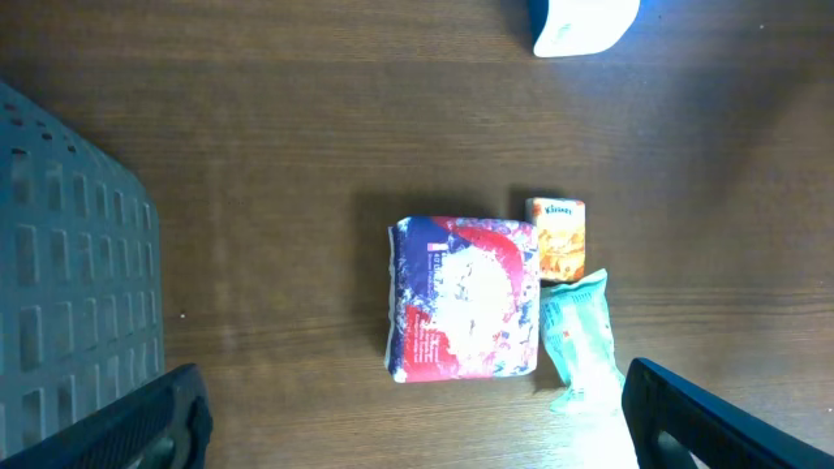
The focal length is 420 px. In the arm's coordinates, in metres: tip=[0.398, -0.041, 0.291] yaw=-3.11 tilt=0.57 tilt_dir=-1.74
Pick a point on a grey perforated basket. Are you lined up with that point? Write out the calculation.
Grey perforated basket: pixel (80, 222)
Spot straight below the gripper: (376, 305)
Gap right in the image ≈ -0.181 m
Gap up in the image ≈ 0.056 m
Image right, in the arm's axes = (cos(yaw), sin(yaw)) = (cos(-3.11), sin(-3.11)) = (-1.000, -0.032)
Image up, in the arm's axes = (-sin(yaw), cos(yaw)) = (0.032, -1.000)
Move = gap right × image right + gap up × image up = -0.181 × (-1.000, -0.032) + 0.056 × (0.032, -1.000) = (0.183, -0.050) m
Goal = tip + move = (0.398, -0.041) + (0.183, -0.050) = (0.581, -0.091) m
Length of the move = √(0.183² + (-0.050)²) = 0.190 m
Lined up (within 0.02 m)? 0.190 ≥ 0.02, so no
